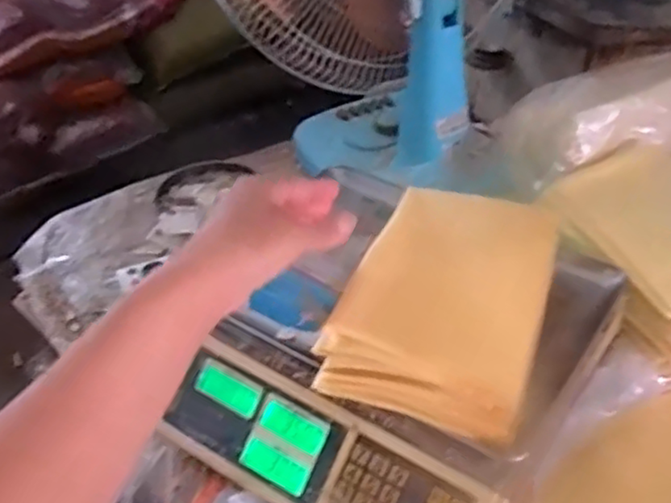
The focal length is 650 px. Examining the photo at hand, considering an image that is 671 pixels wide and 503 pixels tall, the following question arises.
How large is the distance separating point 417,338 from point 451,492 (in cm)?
11.7

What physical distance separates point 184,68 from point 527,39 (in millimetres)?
1133

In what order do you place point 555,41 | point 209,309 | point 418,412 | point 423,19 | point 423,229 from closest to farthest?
point 209,309 → point 418,412 → point 423,229 → point 423,19 → point 555,41

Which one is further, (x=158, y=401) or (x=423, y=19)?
(x=423, y=19)

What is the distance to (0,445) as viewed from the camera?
318 millimetres

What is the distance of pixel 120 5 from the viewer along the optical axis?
4.888 feet

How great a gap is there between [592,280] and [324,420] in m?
0.26

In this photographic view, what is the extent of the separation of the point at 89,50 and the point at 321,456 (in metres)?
1.26

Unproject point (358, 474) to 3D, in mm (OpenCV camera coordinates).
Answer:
(18, 173, 489)

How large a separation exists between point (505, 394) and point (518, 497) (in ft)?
0.32

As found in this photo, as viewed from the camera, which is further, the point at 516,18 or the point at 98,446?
the point at 516,18

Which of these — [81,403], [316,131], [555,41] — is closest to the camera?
[81,403]

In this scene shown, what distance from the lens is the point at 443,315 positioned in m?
0.46

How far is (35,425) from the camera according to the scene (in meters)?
0.32

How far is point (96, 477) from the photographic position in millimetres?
334

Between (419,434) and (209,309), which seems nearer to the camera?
(209,309)

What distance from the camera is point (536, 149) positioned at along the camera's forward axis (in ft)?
2.33

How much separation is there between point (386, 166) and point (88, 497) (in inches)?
22.76

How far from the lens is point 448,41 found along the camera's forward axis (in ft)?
2.31

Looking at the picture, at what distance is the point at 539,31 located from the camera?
32.52 inches

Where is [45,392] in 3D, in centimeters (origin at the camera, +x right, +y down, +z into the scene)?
(-13.7, 6.9, 33.2)

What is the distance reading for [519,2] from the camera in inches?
33.90

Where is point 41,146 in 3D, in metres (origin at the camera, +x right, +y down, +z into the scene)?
(-0.605, -0.213, 1.513)
